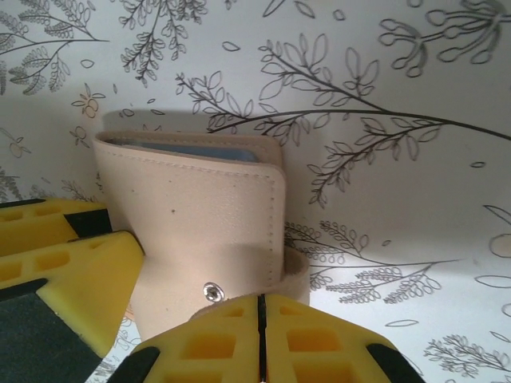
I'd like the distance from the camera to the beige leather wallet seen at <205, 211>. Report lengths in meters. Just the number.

0.100

